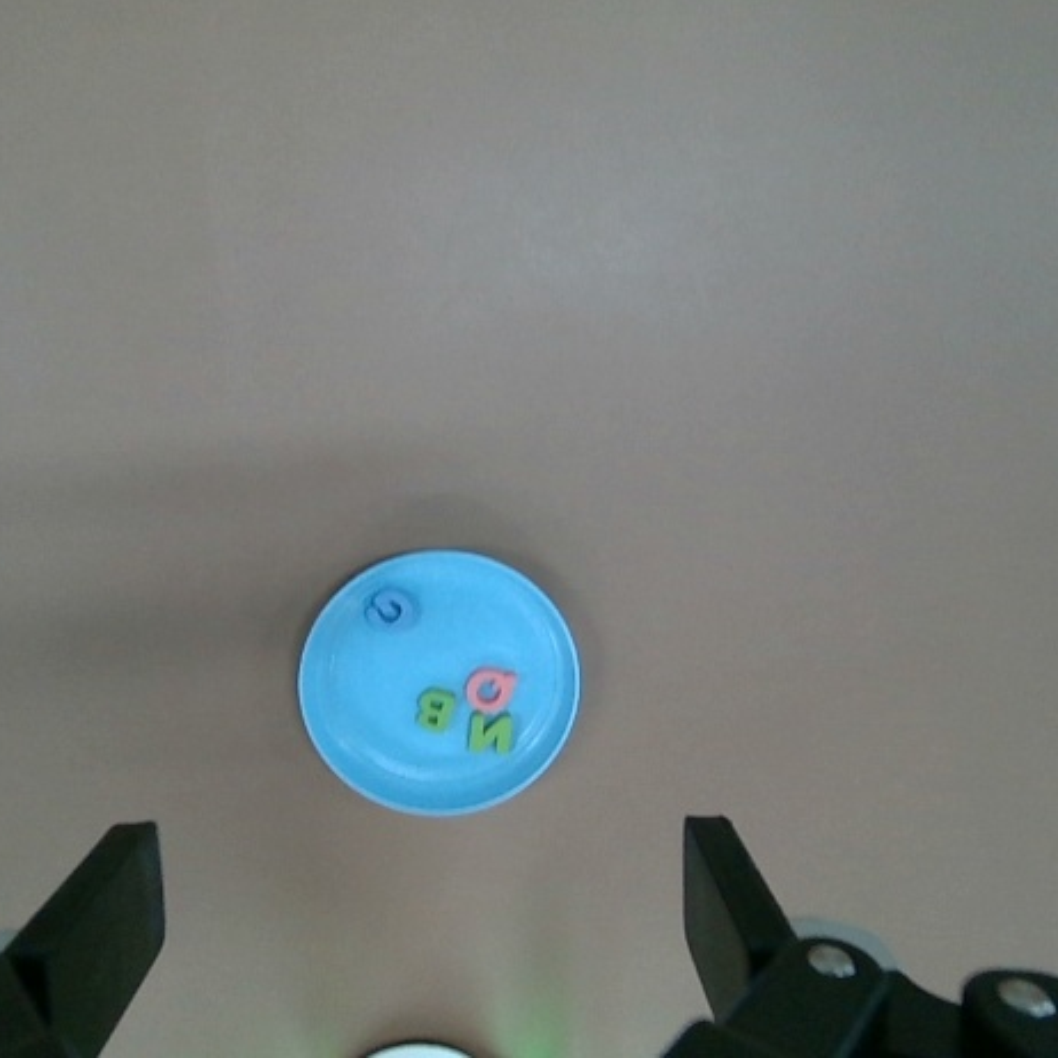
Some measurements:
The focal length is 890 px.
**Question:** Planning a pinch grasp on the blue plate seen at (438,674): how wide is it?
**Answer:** 19.6 centimetres

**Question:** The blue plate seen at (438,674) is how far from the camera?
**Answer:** 64.5 centimetres

